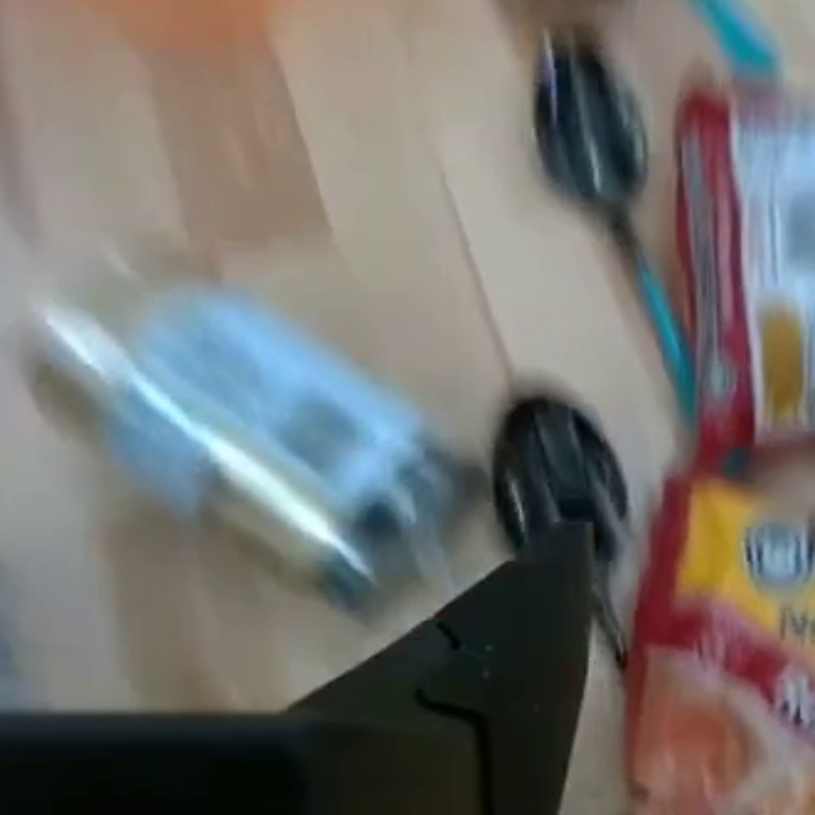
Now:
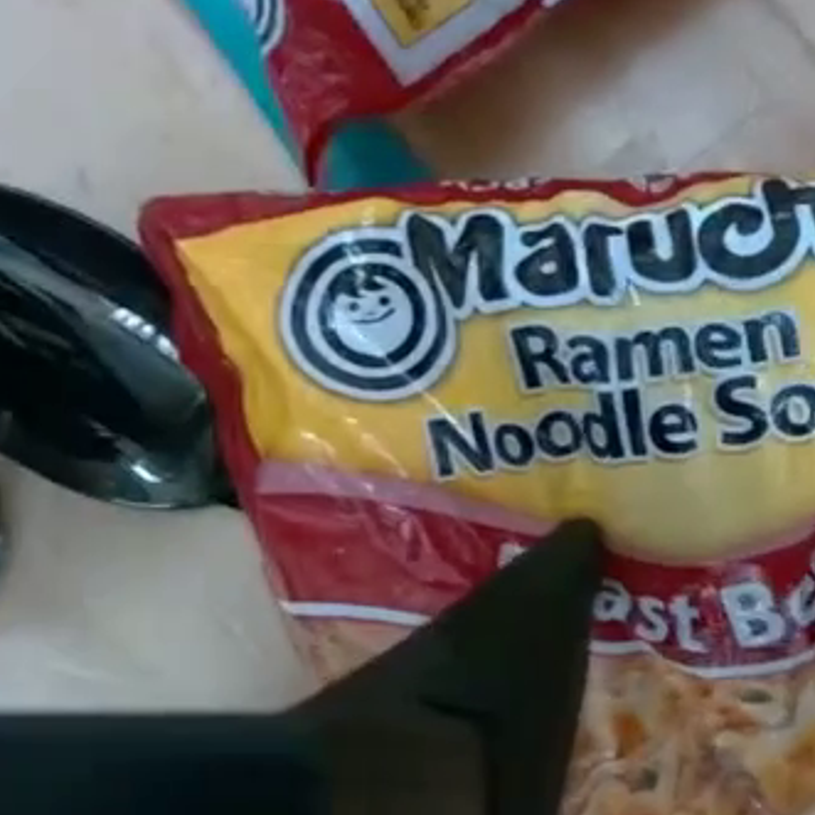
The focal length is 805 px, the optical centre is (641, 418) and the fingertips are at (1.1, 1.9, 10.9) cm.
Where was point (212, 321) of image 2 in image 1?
[692, 521]
